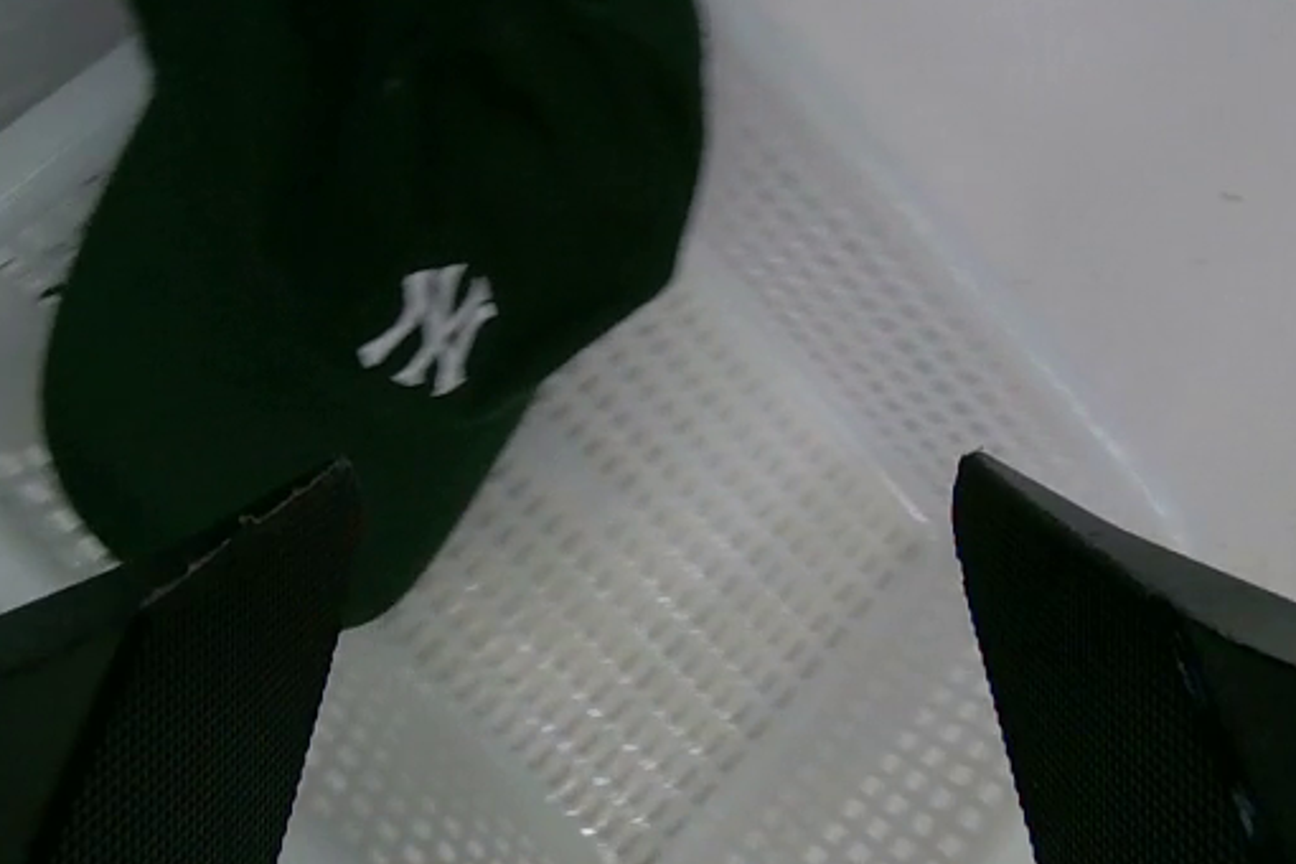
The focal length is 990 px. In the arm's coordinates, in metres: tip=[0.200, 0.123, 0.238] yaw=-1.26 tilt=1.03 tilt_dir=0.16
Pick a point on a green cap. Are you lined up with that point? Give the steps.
Green cap: pixel (407, 171)
Where the gripper would land if lowered straight down: (502, 470)
Offset right in the image ≈ -0.037 m
Offset up in the image ≈ 0.078 m
Image right, in the arm's axes = (cos(yaw), sin(yaw)) = (cos(-1.26), sin(-1.26)) = (0.306, -0.952)
Image up, in the arm's axes = (-sin(yaw), cos(yaw)) = (0.952, 0.306)
Move = offset right * image right + offset up * image up = -0.037 * (0.306, -0.952) + 0.078 * (0.952, 0.306) = (0.063, 0.059) m
Goal = tip + move = (0.200, 0.123) + (0.063, 0.059) = (0.263, 0.182) m
Distance to move = sqrt(0.063^2 + 0.059^2) = 0.086 m
Lined up (within 0.02 m)? 0.086 >= 0.02, so no
